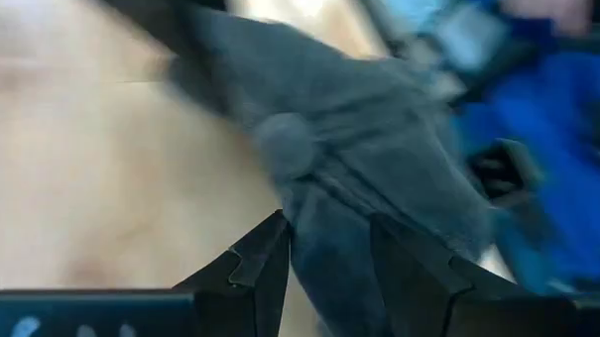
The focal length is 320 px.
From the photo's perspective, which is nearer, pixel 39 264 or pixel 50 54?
pixel 39 264

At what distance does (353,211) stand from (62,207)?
11.4cm

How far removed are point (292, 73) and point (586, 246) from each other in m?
0.646

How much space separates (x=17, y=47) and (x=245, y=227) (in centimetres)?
13.1

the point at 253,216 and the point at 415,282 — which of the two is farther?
the point at 253,216

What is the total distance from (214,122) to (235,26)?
0.082 meters

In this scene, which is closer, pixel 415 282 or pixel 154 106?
pixel 415 282

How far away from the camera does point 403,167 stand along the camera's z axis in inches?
4.04

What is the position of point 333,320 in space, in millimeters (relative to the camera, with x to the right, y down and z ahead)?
(12, 53, 110)

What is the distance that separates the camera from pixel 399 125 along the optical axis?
4.11 inches

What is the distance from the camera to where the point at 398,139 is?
104 mm

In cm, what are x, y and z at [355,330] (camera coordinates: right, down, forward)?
(1.9, 5.6, 10.9)

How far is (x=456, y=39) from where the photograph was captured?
1.818 feet

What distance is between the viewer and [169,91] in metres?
0.174

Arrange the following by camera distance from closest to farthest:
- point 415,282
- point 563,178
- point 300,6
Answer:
point 415,282 < point 300,6 < point 563,178

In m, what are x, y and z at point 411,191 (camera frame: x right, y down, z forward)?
(0.036, 0.007, 0.102)

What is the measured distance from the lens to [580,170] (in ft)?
1.637

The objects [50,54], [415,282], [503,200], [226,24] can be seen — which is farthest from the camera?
[503,200]

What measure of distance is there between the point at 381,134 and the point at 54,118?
0.456 feet

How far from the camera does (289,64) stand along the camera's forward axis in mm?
108

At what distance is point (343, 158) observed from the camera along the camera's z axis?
10.5cm

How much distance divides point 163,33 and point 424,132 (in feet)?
0.289

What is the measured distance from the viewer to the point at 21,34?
151mm
